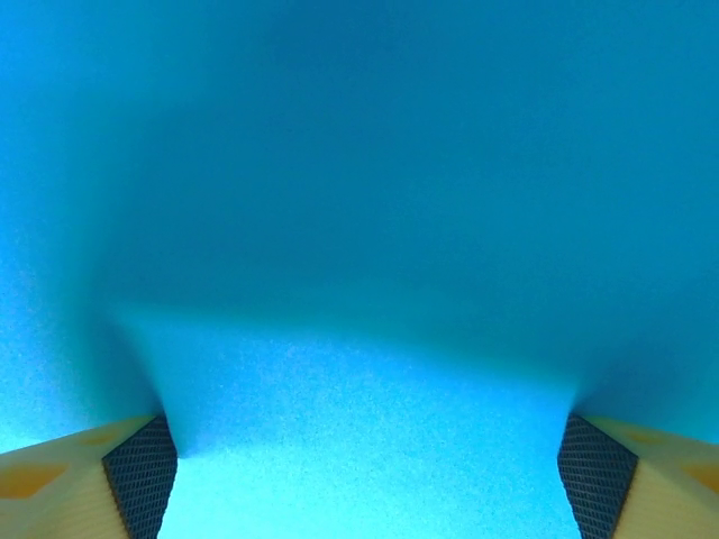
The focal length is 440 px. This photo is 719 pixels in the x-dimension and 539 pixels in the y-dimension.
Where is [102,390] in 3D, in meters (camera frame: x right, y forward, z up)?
(-0.052, 0.088, -0.023)

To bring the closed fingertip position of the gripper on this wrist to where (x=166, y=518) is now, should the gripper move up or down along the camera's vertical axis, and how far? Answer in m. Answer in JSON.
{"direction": "down", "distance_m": 0.024}

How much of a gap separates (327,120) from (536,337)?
0.053m

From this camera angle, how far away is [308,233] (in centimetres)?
7.2

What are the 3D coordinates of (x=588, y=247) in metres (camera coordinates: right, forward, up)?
(0.038, 0.072, 0.004)

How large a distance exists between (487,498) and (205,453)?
6.4 centimetres

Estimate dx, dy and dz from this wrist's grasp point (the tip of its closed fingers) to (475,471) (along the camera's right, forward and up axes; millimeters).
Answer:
(24, 3, -9)

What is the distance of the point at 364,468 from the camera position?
96mm

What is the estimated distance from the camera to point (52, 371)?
8.6 cm

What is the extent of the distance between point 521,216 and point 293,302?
0.041 meters

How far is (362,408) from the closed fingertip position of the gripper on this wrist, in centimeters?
0.9

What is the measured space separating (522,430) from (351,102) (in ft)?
0.237

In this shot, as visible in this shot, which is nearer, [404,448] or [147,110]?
[147,110]

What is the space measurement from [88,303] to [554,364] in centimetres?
8.7

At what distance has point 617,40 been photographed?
0.059m

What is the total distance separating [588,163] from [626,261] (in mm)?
19

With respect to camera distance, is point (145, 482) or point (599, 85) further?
point (145, 482)

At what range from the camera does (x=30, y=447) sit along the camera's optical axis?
7.5 centimetres

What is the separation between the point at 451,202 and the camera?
70 mm

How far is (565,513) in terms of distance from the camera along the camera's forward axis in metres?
0.102

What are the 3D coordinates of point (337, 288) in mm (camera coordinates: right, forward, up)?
(-4, 77, -2)

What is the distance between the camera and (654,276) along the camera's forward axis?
0.245ft

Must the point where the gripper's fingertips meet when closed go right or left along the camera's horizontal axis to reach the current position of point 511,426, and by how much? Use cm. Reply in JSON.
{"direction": "right", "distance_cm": 3.0}

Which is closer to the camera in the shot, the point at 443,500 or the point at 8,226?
the point at 8,226

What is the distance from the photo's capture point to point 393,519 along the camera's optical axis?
104 millimetres
